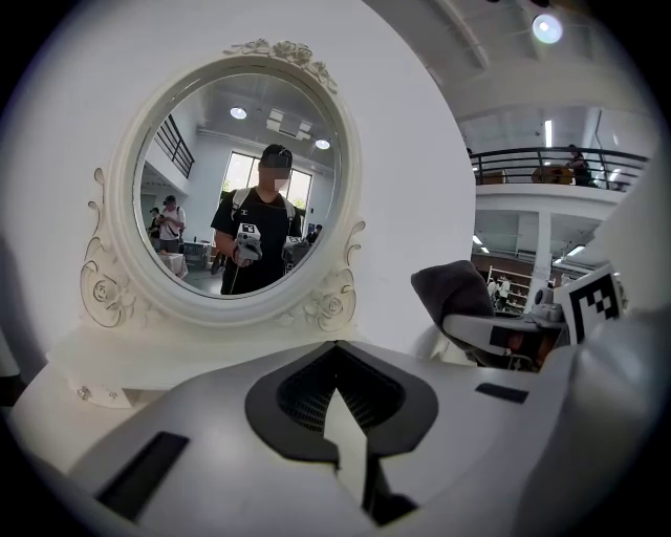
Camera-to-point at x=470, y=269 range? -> It's about 0.155 m away.
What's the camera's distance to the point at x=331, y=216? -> Roughly 0.371 m.
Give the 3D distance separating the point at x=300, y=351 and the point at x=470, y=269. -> Looks like 0.200 m.
